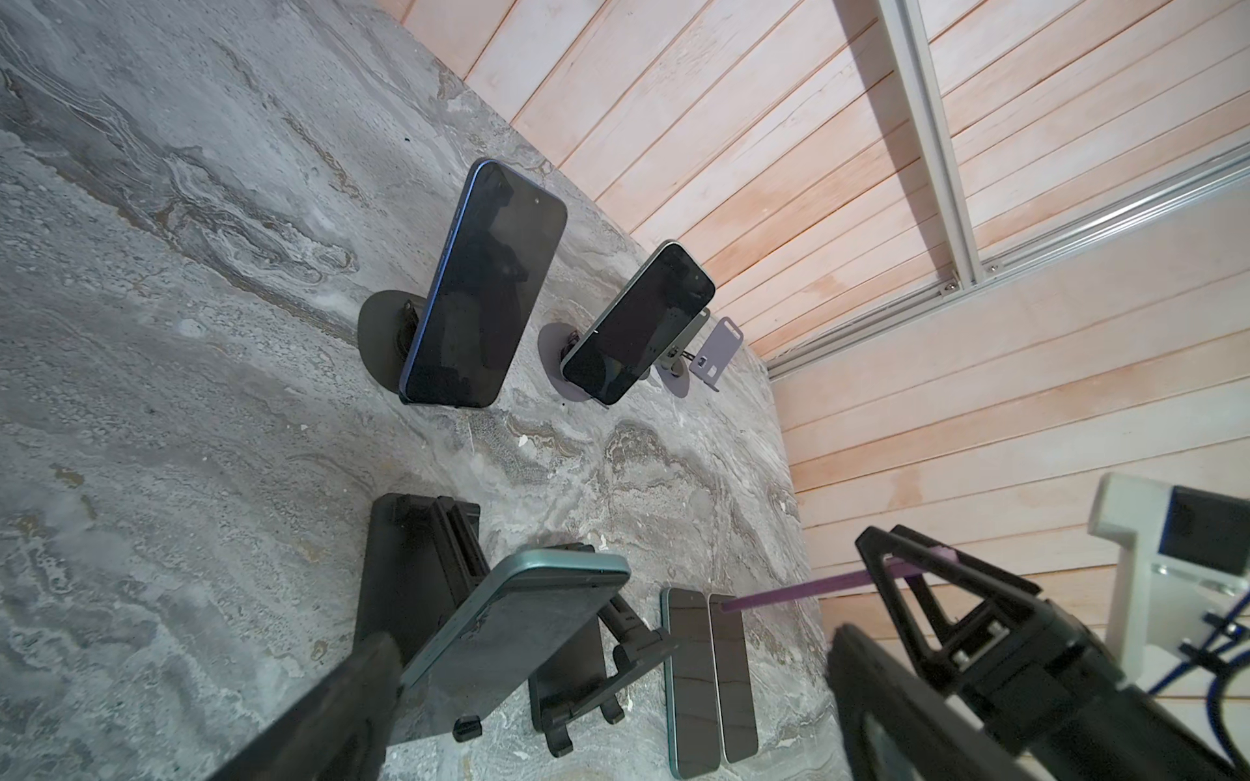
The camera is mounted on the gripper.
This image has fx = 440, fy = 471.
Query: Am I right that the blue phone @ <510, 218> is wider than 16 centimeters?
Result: no
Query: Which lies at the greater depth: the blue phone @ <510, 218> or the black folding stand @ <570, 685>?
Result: the black folding stand
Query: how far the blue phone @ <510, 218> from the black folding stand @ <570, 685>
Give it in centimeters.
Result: 30.1 centimeters
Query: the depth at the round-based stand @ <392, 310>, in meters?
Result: 0.317 meters
